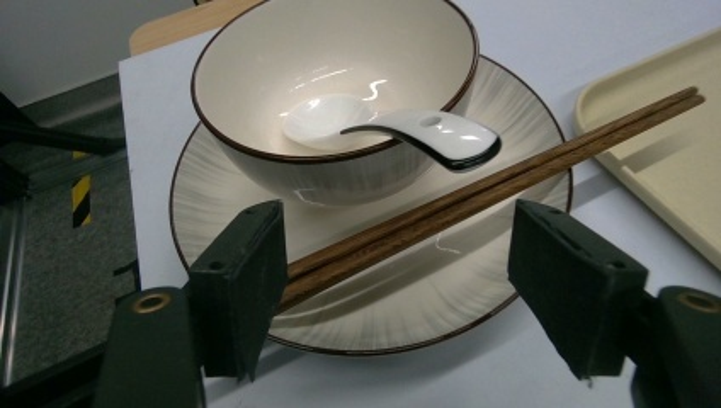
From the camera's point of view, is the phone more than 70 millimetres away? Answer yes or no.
Can't see any phone.
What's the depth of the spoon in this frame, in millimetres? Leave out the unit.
108
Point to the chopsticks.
(476, 191)
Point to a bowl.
(340, 77)
